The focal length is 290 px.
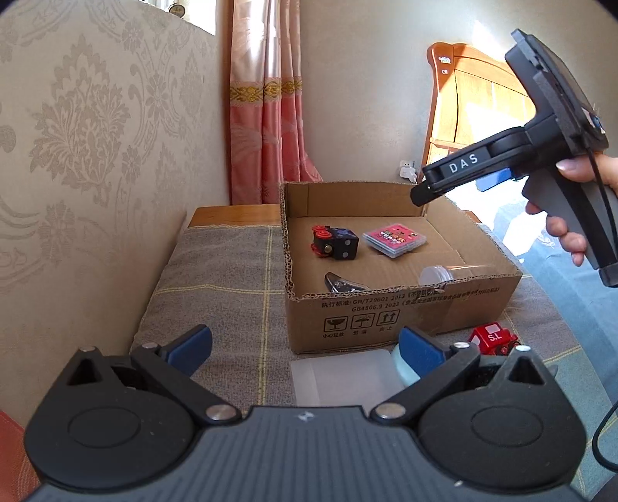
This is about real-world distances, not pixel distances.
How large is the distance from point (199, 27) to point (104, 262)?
1.682 ft

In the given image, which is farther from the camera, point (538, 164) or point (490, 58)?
point (490, 58)

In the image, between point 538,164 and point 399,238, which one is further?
point 399,238

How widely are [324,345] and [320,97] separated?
1.323 meters

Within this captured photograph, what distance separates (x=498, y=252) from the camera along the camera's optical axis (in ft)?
0.938

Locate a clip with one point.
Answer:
(344, 285)

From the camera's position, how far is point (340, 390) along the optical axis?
194mm

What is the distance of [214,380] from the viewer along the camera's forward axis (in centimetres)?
23.7

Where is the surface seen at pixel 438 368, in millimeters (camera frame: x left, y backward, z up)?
(-40, -76, -33)

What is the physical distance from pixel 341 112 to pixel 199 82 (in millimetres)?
975

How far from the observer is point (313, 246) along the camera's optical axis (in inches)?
14.68

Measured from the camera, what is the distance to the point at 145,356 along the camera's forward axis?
8.1 centimetres

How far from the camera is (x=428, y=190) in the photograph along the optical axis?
0.726 ft

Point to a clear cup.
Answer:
[444,273]

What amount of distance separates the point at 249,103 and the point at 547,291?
101.2 cm

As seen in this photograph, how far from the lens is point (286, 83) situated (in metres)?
0.866

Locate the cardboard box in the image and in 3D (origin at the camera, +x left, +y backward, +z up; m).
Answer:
[402,309], at (-0.085, -0.241, -0.045)

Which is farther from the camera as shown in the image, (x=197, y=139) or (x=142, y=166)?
(x=197, y=139)

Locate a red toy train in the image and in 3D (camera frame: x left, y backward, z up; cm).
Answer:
(493, 340), at (-19.2, -24.0, -8.4)

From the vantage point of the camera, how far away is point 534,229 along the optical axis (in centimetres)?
72.1

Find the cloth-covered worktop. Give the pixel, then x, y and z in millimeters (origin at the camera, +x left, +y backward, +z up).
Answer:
(224, 278), at (98, -341, -24)

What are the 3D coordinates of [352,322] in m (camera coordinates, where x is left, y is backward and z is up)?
(-0.041, -0.242, -0.055)
